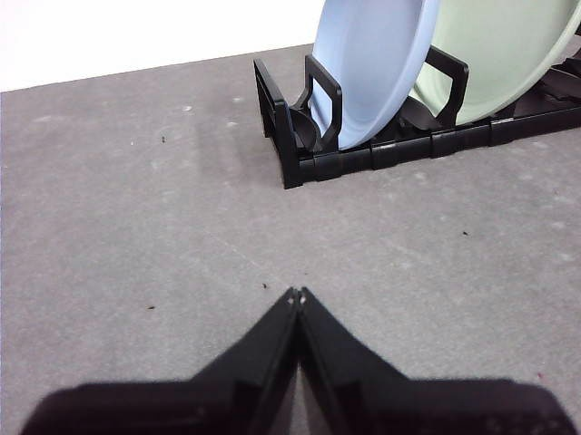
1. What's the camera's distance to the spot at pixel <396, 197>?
The camera is 33 cm from the spot at pixel <396, 197>.
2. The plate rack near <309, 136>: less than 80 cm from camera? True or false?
True
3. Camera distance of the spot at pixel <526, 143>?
The spot at pixel <526, 143> sits about 38 cm away.
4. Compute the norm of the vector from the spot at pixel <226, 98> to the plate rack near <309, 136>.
They're about 19 cm apart.
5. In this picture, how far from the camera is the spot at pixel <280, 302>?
About 12 cm.
